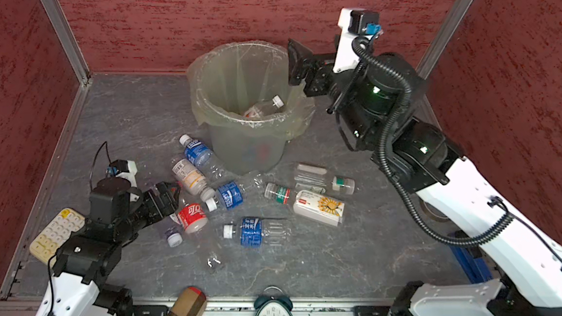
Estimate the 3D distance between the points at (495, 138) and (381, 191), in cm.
31.7
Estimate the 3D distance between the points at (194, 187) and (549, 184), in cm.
80.0
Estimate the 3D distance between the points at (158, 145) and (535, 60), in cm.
97.4
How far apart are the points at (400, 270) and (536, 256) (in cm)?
49.5
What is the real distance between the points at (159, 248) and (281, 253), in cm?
30.2
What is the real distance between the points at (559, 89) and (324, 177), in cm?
54.3
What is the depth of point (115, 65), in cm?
125.8
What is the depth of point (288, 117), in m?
0.768
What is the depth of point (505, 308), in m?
0.447
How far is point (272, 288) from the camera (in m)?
0.791
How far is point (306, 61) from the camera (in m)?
0.523
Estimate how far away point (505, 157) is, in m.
0.881
